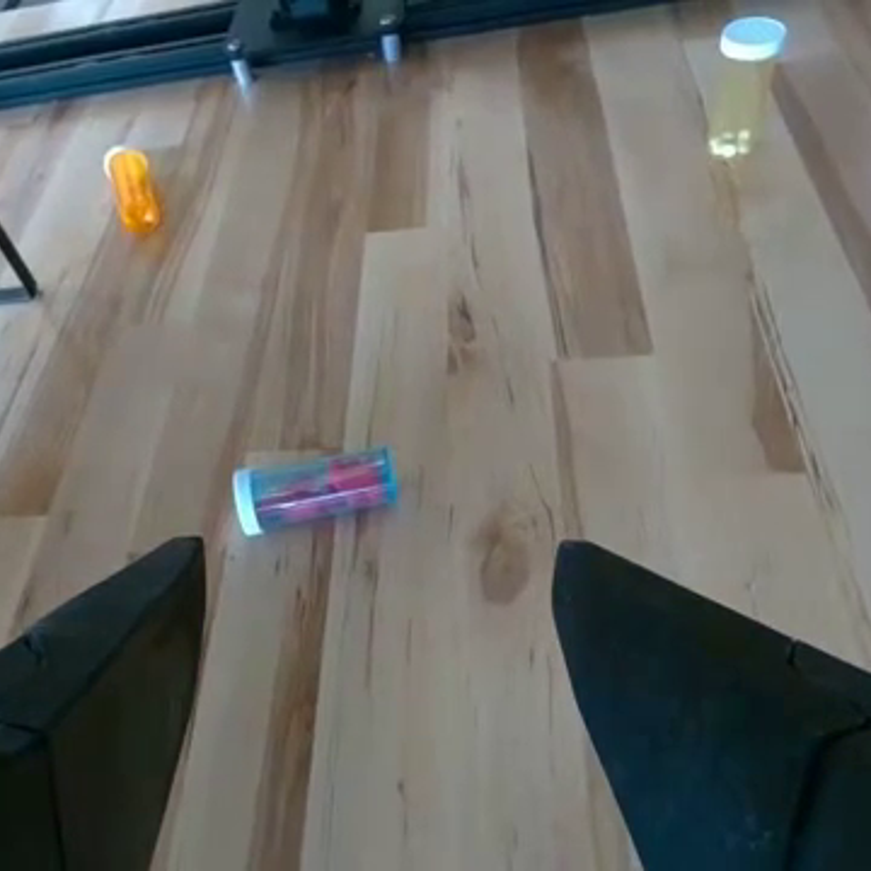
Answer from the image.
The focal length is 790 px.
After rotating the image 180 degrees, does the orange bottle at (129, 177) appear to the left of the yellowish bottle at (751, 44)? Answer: No
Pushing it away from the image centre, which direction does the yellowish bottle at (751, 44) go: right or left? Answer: Right
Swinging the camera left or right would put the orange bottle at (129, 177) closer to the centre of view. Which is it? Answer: Left
